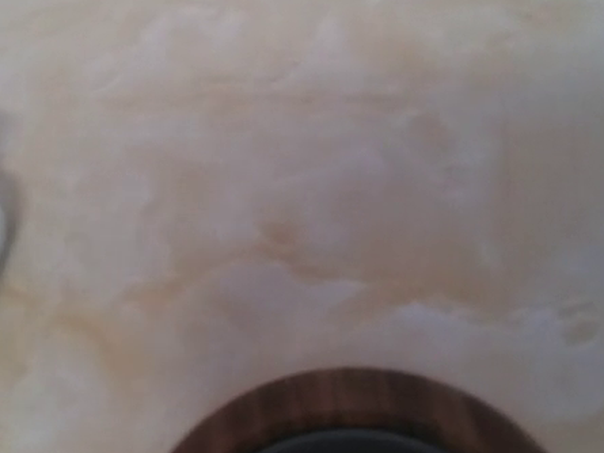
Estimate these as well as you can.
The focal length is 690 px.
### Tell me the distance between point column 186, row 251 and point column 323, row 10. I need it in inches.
approximately 2.5 inches

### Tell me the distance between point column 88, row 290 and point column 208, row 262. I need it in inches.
approximately 1.1 inches

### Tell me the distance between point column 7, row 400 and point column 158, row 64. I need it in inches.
approximately 3.4 inches

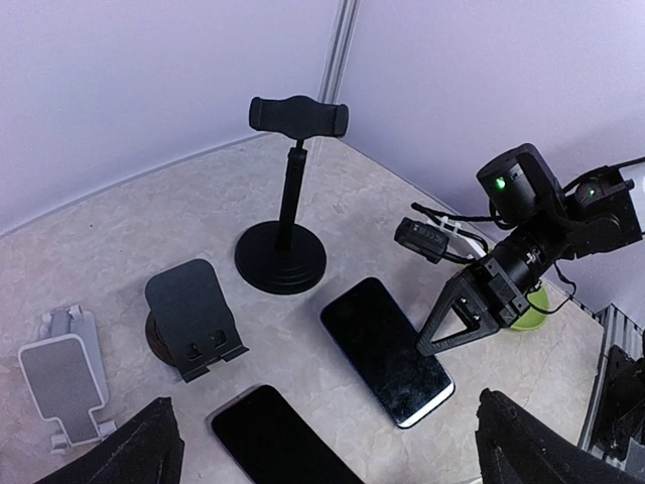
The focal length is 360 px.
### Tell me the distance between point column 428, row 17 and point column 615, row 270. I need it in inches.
approximately 22.5 inches

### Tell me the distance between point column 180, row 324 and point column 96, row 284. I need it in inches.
approximately 5.8 inches

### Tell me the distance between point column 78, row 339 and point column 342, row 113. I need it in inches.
approximately 11.1 inches

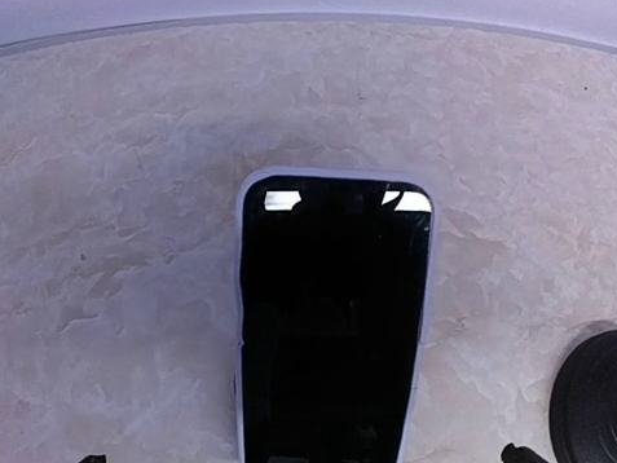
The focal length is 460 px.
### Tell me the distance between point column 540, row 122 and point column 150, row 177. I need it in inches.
approximately 11.9 inches

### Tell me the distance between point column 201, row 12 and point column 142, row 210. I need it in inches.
approximately 8.7 inches

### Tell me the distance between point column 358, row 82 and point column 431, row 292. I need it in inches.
approximately 6.7 inches

